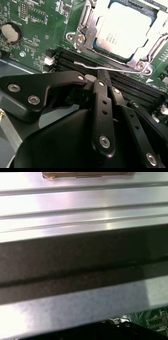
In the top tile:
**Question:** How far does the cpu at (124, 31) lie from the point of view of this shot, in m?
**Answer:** 0.128

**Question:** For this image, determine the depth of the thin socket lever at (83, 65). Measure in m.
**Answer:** 0.166

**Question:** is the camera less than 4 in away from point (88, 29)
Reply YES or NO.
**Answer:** NO.

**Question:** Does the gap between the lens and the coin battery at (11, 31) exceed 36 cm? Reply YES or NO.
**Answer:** NO.

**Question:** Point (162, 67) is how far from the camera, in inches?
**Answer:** 5.8

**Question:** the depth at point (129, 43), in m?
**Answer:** 0.134

